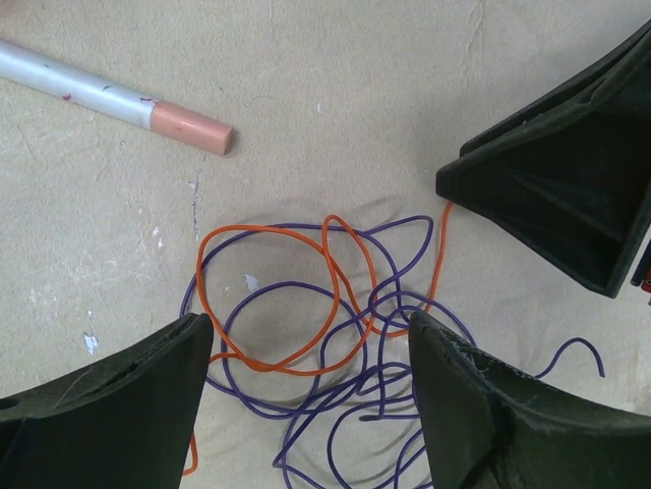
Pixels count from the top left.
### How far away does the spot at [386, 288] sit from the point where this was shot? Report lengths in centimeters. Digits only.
20.2

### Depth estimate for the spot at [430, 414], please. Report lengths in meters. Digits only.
0.116

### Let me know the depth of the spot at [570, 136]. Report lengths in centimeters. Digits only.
13.2

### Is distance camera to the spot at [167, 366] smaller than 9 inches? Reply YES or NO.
YES

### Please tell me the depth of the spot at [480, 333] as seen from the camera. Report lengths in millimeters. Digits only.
211

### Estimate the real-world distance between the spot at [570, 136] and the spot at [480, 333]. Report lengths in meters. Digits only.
0.109

